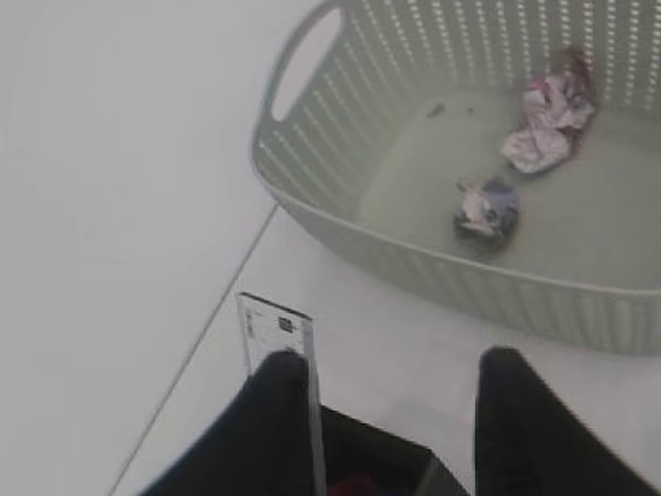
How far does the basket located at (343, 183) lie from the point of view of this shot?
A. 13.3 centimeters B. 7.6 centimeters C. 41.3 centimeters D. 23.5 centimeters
C
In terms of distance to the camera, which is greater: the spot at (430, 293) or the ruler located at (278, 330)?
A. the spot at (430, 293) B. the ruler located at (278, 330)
A
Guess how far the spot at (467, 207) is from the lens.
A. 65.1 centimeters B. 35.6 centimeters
B
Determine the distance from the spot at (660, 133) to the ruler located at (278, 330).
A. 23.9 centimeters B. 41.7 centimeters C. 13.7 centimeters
A
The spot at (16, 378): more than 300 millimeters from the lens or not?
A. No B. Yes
B
